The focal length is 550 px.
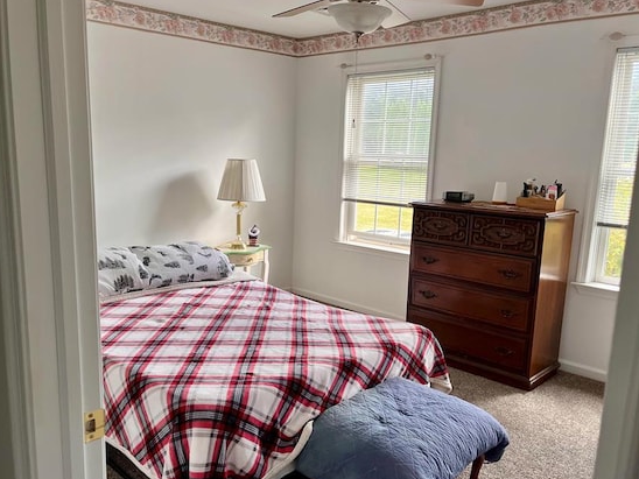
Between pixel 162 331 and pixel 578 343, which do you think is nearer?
pixel 162 331

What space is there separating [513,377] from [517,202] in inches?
44.8

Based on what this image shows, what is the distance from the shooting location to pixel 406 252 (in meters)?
4.62

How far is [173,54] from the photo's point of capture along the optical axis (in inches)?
168

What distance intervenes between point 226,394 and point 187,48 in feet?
10.4

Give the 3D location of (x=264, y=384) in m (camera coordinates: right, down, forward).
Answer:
(-0.22, 0.58, 2.19)

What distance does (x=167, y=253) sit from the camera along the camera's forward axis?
12.1 feet

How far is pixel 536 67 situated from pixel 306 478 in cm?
299

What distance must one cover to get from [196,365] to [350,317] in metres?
1.05

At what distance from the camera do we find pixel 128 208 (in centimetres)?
415

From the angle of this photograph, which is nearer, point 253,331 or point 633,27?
point 253,331

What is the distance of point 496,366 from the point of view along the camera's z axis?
3638 mm

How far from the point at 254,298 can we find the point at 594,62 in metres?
2.56

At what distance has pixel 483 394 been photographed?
3.43m

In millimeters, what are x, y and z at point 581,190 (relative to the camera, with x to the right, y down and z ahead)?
(1686, -314, 3626)

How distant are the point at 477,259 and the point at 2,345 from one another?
10.3ft

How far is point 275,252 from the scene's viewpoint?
5.32 m

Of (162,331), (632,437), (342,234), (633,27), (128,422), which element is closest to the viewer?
(632,437)

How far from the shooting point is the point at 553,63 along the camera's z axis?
3668mm

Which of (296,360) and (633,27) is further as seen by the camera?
(633,27)

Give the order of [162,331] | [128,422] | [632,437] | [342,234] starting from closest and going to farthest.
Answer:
[632,437] < [128,422] < [162,331] < [342,234]

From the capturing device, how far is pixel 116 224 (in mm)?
4091

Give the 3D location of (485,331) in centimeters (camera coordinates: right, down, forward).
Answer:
(109, 61, 366)
